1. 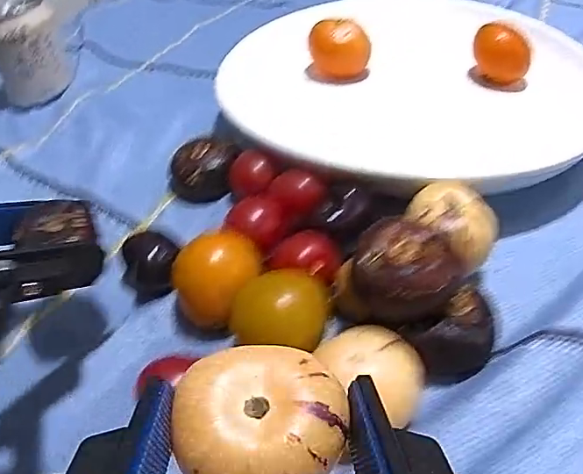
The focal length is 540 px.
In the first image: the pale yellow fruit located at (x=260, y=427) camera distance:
0.106 meters
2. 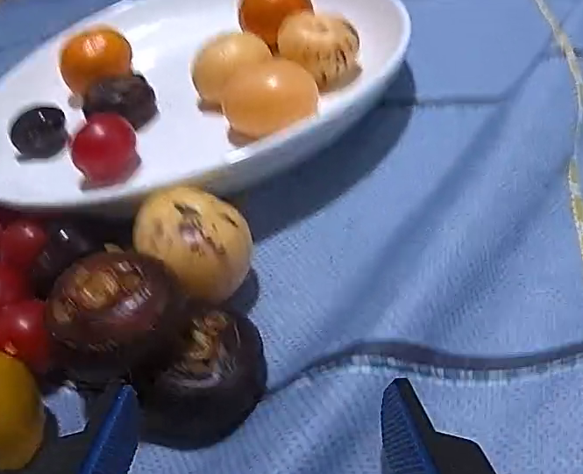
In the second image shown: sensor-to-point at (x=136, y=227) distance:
0.176 meters
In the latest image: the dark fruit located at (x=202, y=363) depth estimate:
0.147 meters
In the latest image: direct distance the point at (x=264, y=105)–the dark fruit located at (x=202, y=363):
0.124 meters
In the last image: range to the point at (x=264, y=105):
0.229 meters
